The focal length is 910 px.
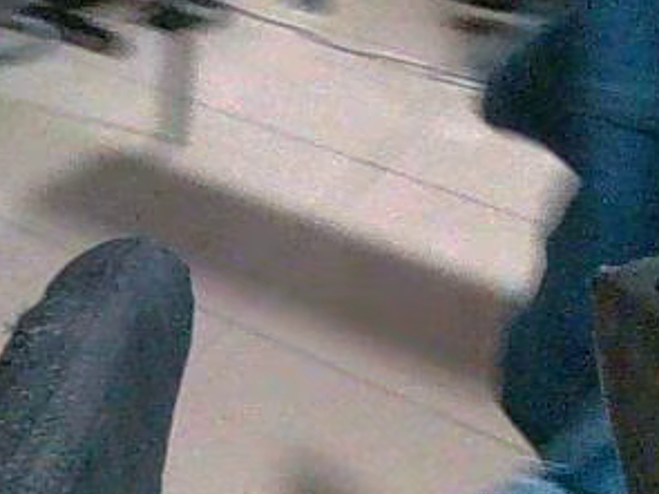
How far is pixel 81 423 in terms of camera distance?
0.066m

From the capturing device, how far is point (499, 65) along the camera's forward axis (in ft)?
1.458

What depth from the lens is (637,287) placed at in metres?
0.087

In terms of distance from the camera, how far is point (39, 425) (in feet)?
0.213

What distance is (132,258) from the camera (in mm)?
94
